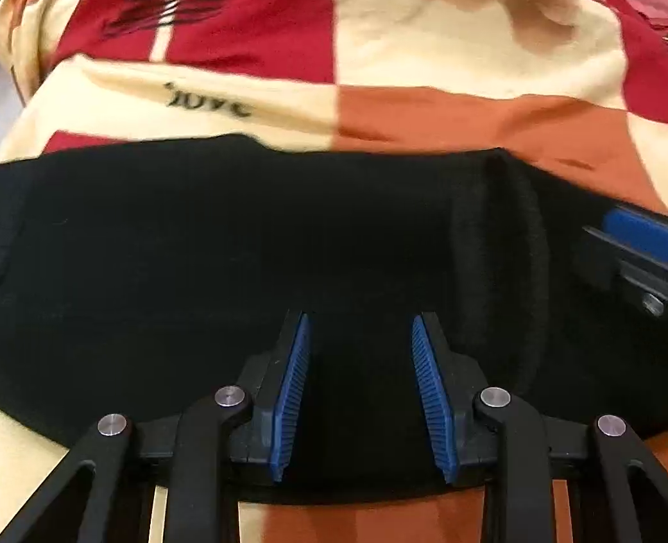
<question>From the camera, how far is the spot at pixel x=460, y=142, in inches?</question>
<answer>8.2</answer>
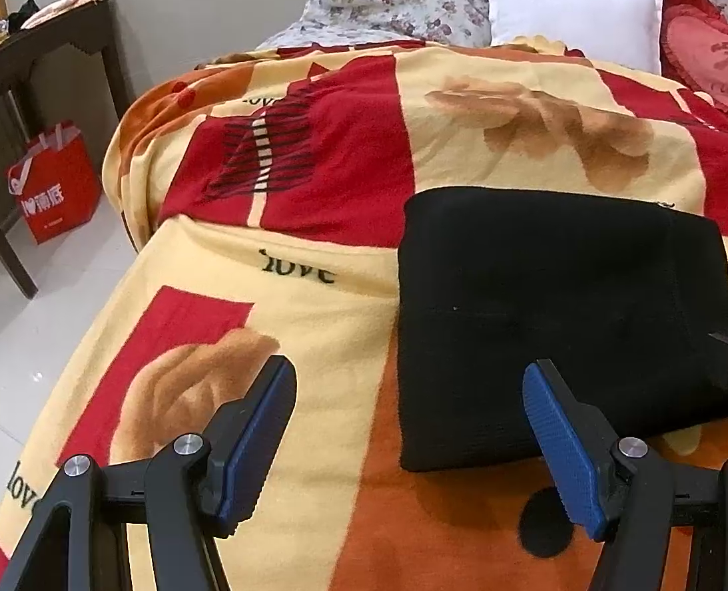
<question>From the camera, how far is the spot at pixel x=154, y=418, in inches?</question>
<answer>8.3</answer>
